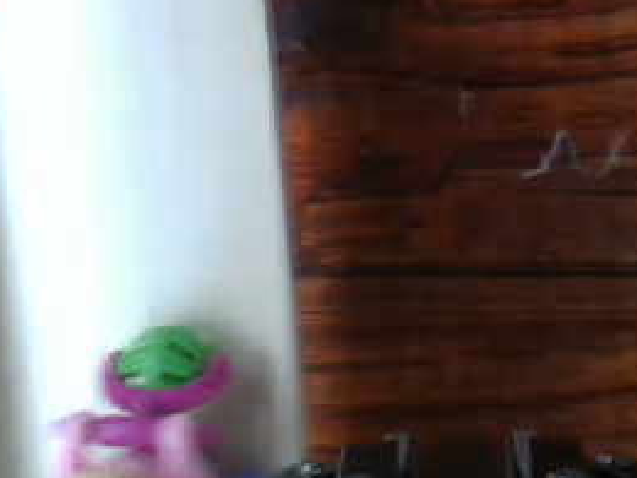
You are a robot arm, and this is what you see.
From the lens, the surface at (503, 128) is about 0.59 m away.
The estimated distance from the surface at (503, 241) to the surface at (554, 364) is 0.08 m.
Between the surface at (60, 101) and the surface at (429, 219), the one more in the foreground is the surface at (60, 101).
